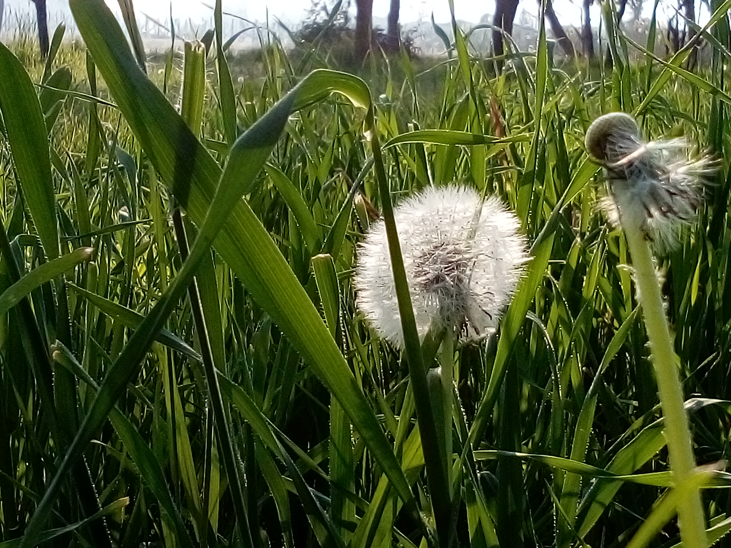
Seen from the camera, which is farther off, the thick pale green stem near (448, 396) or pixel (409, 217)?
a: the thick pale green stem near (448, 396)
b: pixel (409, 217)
b
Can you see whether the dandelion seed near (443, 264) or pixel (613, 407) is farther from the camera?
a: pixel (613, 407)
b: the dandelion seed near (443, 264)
a
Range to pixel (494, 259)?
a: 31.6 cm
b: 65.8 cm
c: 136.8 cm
a
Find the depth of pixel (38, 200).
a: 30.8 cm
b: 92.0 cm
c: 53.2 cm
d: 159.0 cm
a
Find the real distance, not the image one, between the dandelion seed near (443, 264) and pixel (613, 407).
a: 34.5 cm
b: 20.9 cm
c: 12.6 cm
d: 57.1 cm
c
